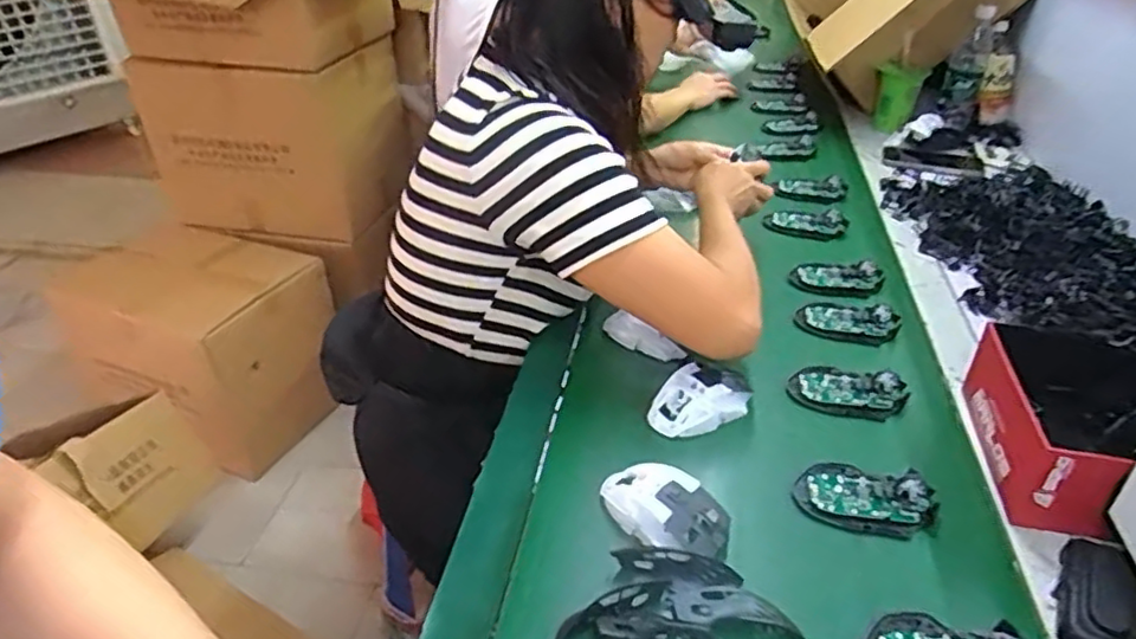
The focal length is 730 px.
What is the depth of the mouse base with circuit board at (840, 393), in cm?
75.7
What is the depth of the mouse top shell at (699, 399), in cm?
74.2
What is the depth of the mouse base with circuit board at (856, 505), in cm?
63.9
